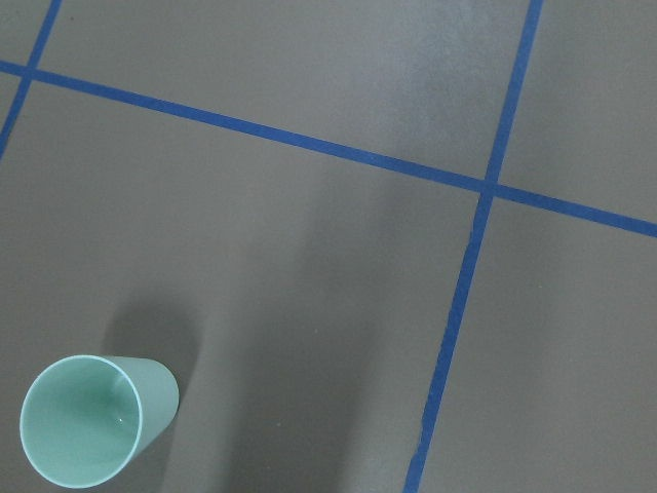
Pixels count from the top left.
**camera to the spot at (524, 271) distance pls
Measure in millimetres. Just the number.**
355

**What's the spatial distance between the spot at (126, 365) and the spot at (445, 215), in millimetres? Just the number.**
248

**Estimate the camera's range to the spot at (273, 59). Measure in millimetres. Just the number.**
396

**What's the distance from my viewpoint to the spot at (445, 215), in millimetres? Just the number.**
366

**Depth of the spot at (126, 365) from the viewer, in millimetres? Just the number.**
301

